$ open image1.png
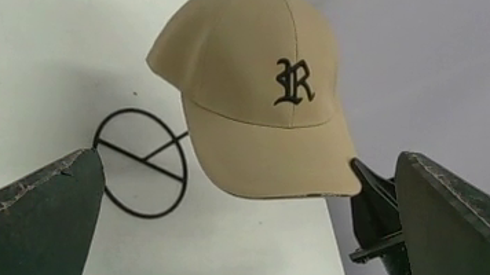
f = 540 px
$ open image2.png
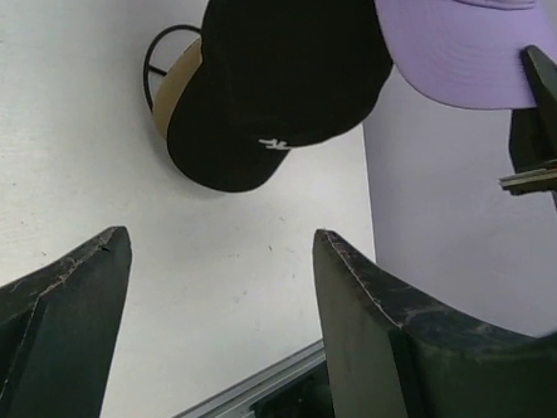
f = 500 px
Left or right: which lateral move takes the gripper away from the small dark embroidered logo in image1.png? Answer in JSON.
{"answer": "left"}
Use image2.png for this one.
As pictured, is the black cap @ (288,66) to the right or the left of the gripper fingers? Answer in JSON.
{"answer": "right"}
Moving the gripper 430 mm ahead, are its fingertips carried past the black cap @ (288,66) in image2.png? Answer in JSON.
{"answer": true}
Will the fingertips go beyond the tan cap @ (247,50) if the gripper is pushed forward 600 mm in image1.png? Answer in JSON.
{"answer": true}
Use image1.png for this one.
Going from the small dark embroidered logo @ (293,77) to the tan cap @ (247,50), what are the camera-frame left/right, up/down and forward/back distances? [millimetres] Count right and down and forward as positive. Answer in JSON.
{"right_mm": -42, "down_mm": -24, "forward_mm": -6}
